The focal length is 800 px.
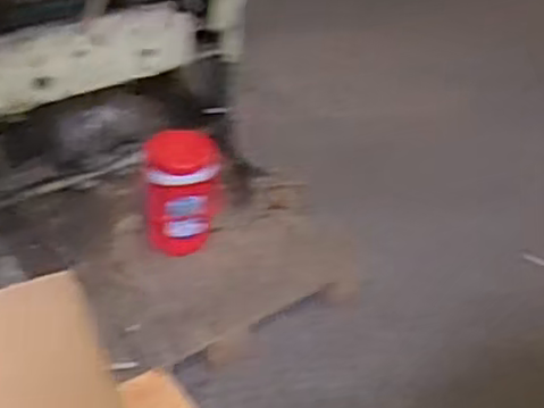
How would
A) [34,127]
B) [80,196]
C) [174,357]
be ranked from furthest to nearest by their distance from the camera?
1. [80,196]
2. [34,127]
3. [174,357]

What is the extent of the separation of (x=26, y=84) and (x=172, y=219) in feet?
1.333

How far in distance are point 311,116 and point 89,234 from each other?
3.133 ft

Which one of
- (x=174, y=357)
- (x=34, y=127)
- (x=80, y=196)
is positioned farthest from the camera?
(x=80, y=196)

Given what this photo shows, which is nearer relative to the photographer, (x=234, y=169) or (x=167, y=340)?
(x=167, y=340)

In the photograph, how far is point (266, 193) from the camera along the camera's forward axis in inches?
79.09

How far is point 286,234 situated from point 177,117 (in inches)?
16.52

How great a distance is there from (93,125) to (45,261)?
1.055 ft

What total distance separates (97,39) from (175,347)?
639mm

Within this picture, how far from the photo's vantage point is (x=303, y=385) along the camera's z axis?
1.728m

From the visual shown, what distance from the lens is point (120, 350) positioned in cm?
158.1

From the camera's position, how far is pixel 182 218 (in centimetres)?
176.0

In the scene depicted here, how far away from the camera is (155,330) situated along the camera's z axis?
164.3 centimetres

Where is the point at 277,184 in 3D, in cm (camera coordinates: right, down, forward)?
(1.4, -4.8, 200.1)

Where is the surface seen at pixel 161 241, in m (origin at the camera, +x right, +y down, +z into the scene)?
(-0.243, 0.083, 1.799)

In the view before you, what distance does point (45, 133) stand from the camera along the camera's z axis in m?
1.748

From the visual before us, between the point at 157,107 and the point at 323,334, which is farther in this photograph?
the point at 157,107

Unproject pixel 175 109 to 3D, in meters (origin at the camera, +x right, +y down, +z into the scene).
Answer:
(-0.242, -0.237, 2.033)

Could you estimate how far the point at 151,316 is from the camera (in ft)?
5.518

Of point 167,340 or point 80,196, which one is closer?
point 167,340

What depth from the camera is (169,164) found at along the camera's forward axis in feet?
5.677

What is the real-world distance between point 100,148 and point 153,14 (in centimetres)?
37.2

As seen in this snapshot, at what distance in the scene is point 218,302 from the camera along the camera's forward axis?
1.847 meters
